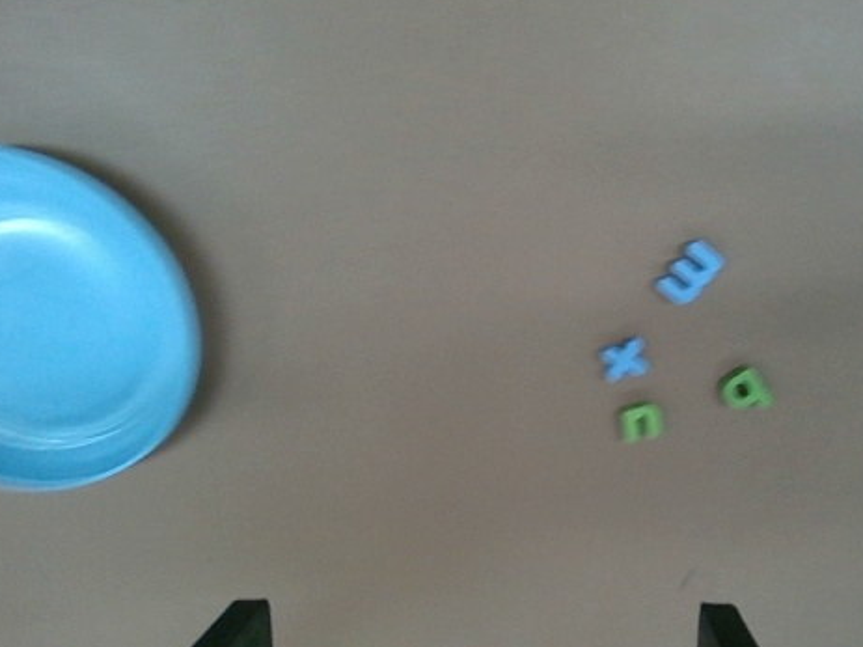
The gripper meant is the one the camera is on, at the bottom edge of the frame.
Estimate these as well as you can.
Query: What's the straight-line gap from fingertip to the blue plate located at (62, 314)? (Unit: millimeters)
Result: About 378 mm
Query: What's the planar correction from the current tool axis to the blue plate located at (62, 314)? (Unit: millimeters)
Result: Left 263 mm, up 72 mm
